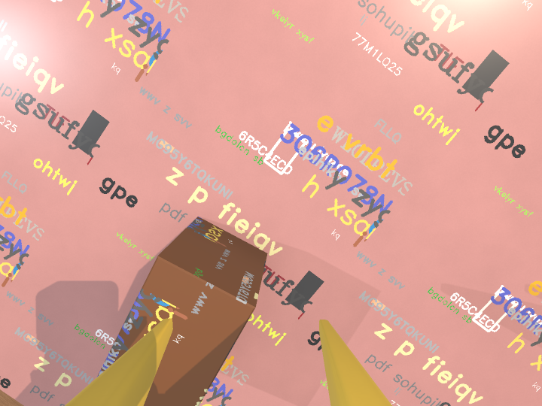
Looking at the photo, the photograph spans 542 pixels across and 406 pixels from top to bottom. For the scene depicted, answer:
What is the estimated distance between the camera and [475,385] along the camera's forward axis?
0.290 m

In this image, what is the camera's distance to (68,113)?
271 mm

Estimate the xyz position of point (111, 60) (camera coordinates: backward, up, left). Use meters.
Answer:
(-0.262, 0.089, 0.100)

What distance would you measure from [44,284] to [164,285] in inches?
5.75

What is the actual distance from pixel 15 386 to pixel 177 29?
0.927ft

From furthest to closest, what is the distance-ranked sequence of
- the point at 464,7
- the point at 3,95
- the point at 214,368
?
the point at 3,95, the point at 464,7, the point at 214,368

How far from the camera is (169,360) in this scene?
0.680ft

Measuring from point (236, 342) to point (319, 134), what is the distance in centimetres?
15.4

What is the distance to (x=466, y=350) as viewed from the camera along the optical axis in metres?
0.286

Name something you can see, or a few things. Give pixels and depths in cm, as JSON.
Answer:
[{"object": "box", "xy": [199, 307], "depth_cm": 20.1}]

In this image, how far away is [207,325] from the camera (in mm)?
202

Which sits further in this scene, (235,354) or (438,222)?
(235,354)

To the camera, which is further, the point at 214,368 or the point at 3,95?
the point at 3,95

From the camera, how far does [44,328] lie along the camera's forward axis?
0.302 m

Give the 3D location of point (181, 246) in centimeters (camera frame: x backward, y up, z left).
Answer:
(-22.1, -2.3, 4.7)

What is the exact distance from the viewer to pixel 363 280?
28.0 centimetres

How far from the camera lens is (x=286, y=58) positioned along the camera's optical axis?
256 millimetres

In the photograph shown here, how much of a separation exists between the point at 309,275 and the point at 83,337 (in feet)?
0.554
